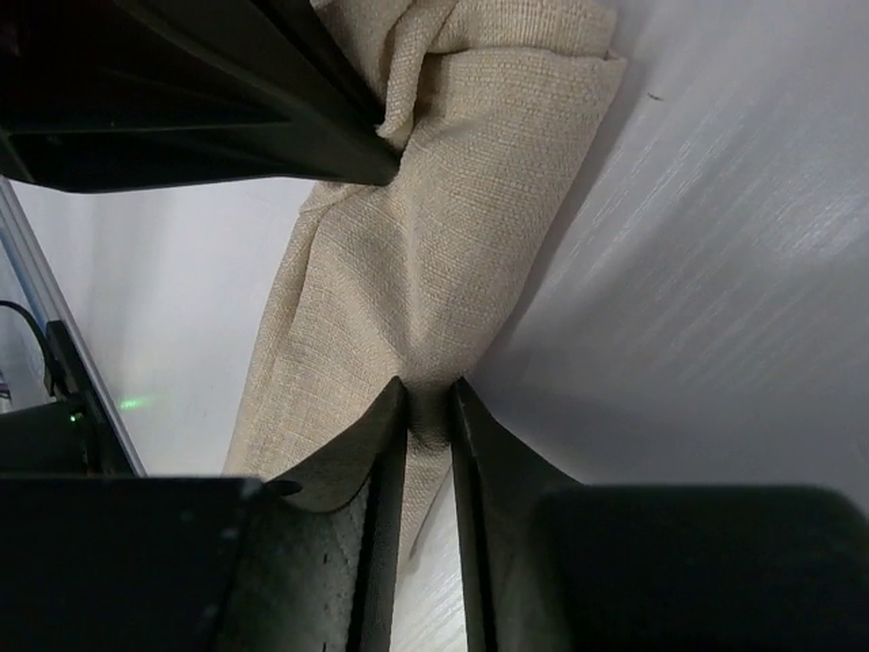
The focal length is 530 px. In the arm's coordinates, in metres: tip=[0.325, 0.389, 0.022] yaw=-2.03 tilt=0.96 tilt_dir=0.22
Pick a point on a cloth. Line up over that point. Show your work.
Cloth: at (402, 275)
Spot straight below the gripper: (444, 383)
Error right in the image ≈ -0.002 m
Error up in the image ≈ 0.033 m
Image right, in the arm's axes = (cos(yaw), sin(yaw)) = (cos(-2.03), sin(-2.03)) = (-0.443, -0.896)
Image up, in the arm's axes = (-sin(yaw), cos(yaw)) = (0.896, -0.443)
Move = error right * image right + error up * image up = -0.002 * (-0.443, -0.896) + 0.033 * (0.896, -0.443) = (0.030, -0.013) m
Target = tip + move = (0.325, 0.389) + (0.030, -0.013) = (0.355, 0.376) m
Length of the move = sqrt(0.030^2 + (-0.013)^2) = 0.033 m
Already lined up (within 0.02 m)? 0.033 >= 0.02, so no
